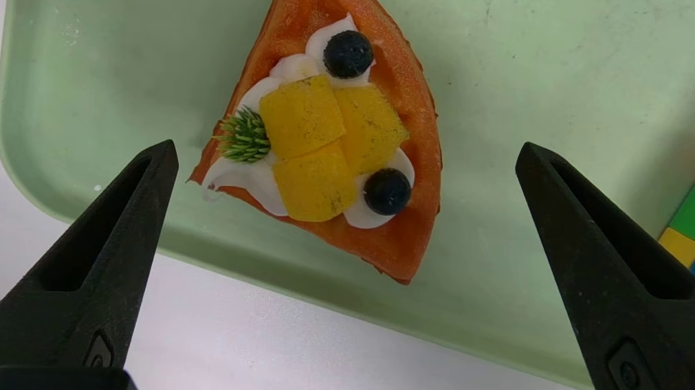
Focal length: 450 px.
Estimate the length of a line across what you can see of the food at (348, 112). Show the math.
True size ≈ 6.4 cm
Endpoints: (245, 66), (440, 154)
Size in the image = √((440 − 245)² + (154 − 66)²) = 214 px
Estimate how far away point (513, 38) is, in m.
0.156
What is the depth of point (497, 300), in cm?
18.5
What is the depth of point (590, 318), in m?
0.085
